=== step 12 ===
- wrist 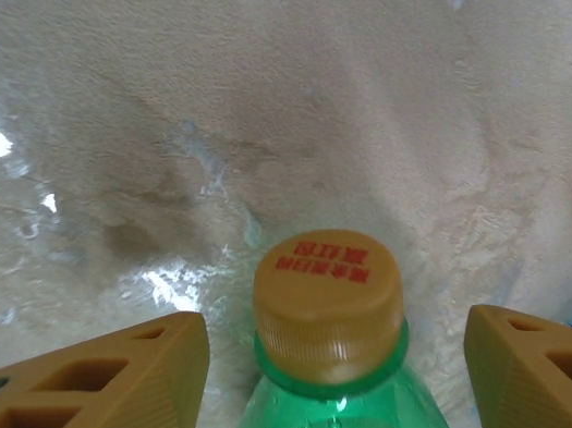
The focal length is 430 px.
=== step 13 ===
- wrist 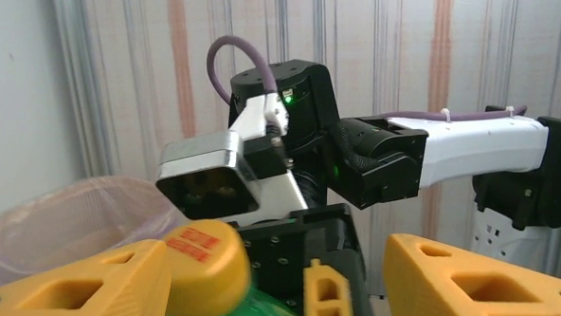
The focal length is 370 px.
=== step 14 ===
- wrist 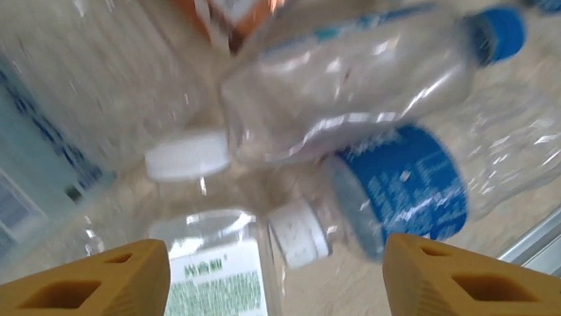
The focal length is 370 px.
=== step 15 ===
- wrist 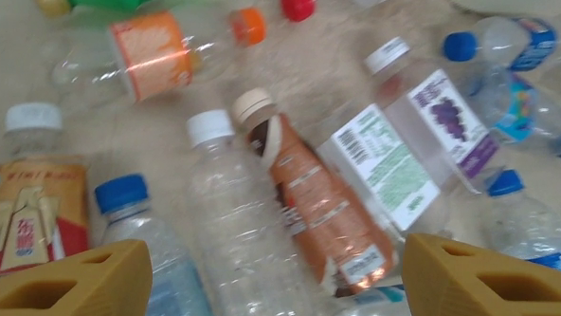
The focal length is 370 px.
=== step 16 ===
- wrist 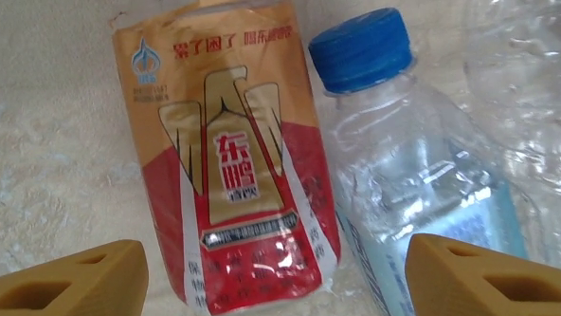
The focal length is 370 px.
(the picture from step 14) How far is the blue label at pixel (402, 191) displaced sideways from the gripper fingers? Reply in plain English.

Roughly 0.059 meters to the right for the blue label at pixel (402, 191).

